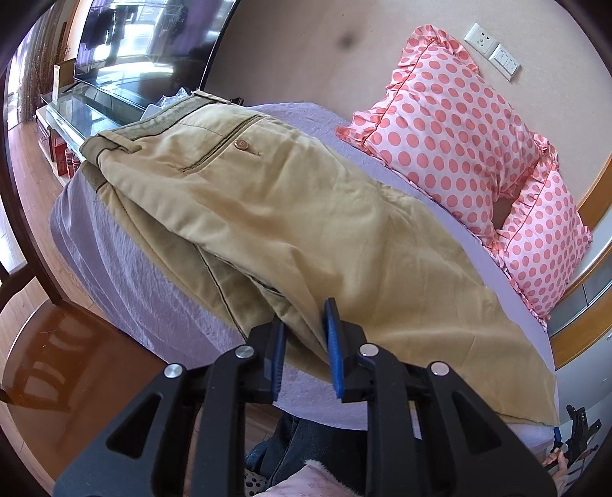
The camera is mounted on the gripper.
[request] Need to know the nearer one: the surface at (352, 91) or the lavender bed @ (145, 291).
[reply] the lavender bed @ (145, 291)
[request] Assess if the surface at (305, 406) is at a larger distance from the camera than the surface at (471, 132).
[reply] nope
[request] Depth-wise, the surface at (305, 269) or the surface at (322, 200): which comes first?
[reply] the surface at (305, 269)
[request] Give the depth of the surface at (293, 143) relative to the camera. No need to be exact.
[reply] 22 cm
[request] Guess how far the surface at (185, 387) is from the lens. No need to be exact.
[reply] 6 cm
[request] Please determine how far apart the surface at (305, 406) and the lavender bed @ (145, 291) are. No need to be exact.
[reply] 18 cm
